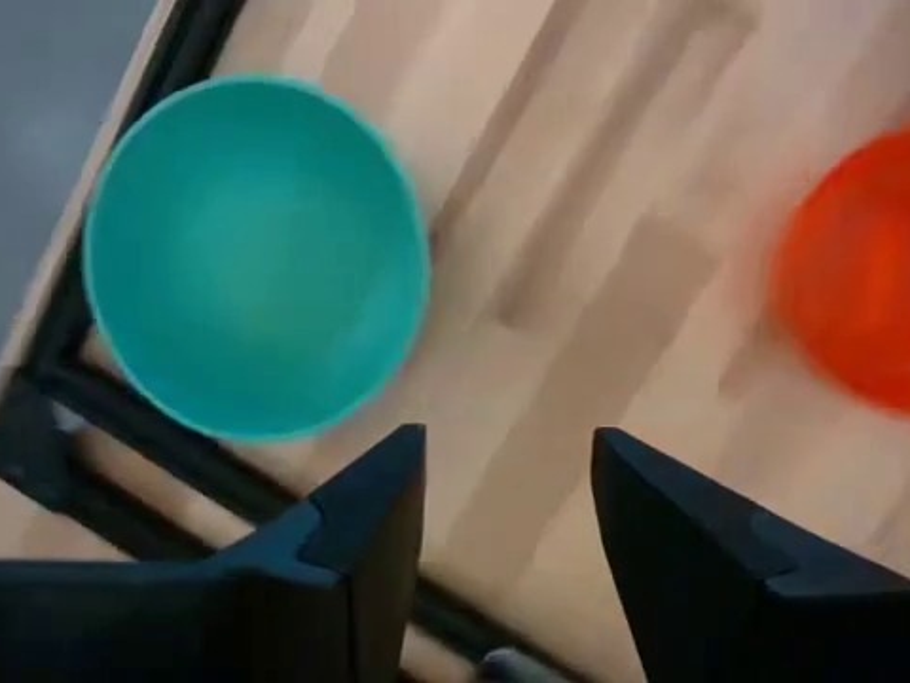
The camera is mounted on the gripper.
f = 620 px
1. Where would you grab the teal bowl at (251, 257), its right or left side, to pull it out toward the nearest side edge of the image?
left
2. If the image were mistakenly rotated 180 degrees, which side of centre would the teal bowl at (251, 257) land on, right or left?
right
